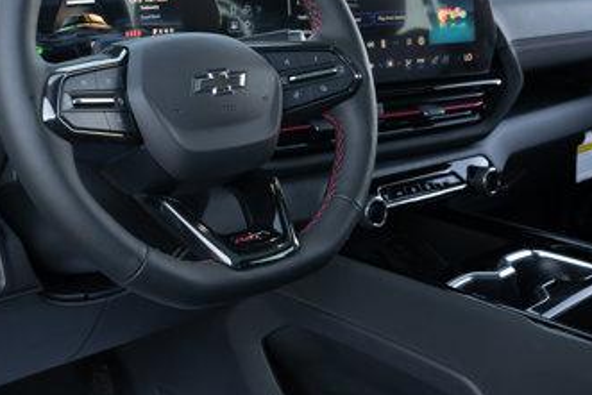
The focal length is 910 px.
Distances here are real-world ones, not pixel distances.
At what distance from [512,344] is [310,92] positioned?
0.54 m

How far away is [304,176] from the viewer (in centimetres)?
175

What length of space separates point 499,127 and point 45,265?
1217mm

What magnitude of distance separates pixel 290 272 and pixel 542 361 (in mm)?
481

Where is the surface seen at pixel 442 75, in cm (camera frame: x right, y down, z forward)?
(33, -27, 208)

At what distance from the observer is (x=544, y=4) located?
2.48 meters

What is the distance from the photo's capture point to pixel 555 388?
4.57 ft

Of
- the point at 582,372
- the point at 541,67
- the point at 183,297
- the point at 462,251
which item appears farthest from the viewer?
the point at 541,67

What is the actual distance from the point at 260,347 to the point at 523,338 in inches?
21.6

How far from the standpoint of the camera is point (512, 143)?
227 centimetres

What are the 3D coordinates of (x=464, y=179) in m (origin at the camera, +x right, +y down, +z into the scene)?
(0.38, -0.04, 2.09)

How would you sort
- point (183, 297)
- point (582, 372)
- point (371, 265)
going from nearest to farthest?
point (183, 297) → point (582, 372) → point (371, 265)

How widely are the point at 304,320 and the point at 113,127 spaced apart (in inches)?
29.9

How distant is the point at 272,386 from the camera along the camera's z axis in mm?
1786

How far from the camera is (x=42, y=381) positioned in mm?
1986

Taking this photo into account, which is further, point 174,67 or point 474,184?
point 474,184

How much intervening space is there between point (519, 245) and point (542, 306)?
1.05 ft

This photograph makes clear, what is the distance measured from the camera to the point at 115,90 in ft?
3.52

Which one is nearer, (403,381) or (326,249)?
(326,249)

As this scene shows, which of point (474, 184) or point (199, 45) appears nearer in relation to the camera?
point (199, 45)

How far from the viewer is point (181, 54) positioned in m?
1.11

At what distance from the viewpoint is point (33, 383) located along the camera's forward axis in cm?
198

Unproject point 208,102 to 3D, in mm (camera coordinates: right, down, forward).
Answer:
(-107, -116, 1107)
